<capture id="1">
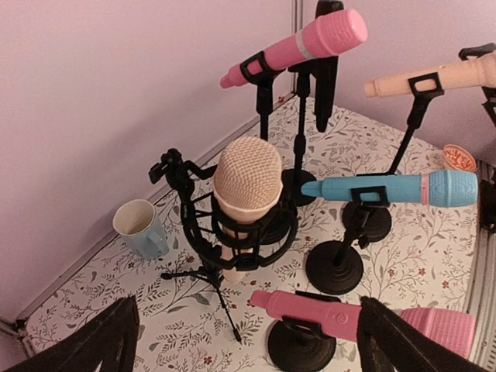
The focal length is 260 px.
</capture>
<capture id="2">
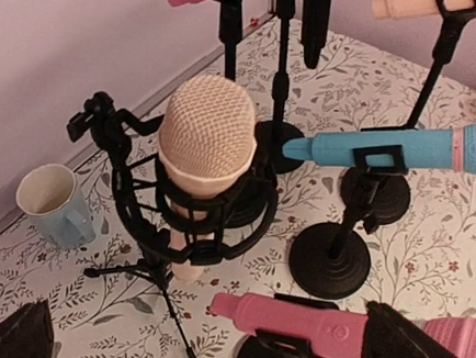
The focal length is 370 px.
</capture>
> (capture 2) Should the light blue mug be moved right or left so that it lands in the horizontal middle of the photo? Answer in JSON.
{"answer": "right"}
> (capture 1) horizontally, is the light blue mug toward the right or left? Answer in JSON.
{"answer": "left"}
